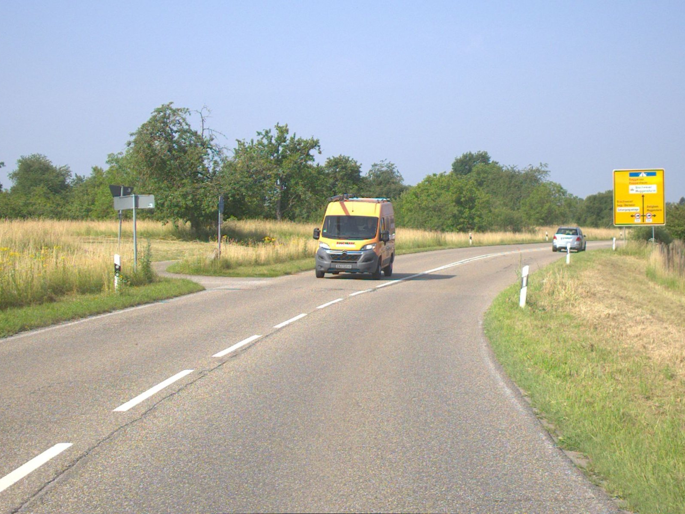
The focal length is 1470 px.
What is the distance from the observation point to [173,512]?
26.6 feet

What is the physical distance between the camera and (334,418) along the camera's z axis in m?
12.4

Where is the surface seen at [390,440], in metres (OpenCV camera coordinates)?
(0.36, 1.38, 11.11)

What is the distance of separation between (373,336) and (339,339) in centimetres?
73

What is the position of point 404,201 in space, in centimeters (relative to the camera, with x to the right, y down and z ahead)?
(214, -189, 5055)

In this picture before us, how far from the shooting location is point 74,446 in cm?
1051

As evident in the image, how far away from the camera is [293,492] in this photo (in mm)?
8798

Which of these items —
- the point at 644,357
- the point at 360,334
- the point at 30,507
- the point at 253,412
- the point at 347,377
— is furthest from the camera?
the point at 360,334

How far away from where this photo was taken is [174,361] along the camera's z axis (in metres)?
17.9

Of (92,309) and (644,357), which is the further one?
(92,309)

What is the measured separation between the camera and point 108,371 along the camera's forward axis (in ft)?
53.7

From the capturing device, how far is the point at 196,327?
934 inches

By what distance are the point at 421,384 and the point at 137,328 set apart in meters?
9.11

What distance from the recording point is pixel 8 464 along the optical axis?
9.61 meters

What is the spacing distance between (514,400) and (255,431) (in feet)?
11.6

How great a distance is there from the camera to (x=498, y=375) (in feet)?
54.6

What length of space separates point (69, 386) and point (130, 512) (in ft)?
22.7

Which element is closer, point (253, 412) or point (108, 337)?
point (253, 412)

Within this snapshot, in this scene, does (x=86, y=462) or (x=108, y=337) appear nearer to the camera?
(x=86, y=462)

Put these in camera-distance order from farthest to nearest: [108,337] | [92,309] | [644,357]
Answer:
[92,309], [108,337], [644,357]

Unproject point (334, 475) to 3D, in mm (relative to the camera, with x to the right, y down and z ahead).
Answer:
(-54, 1387, 9405)

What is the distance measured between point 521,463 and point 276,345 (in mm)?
10556

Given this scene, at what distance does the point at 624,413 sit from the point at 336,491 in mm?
3883
